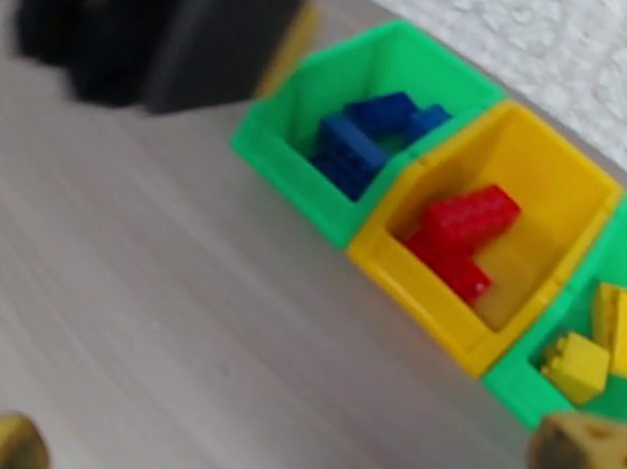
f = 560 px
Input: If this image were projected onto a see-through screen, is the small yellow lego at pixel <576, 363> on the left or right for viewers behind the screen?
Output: Left.
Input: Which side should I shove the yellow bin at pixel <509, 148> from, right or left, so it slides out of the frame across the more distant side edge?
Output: Right.
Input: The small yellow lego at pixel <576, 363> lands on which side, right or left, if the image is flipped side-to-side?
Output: Left.
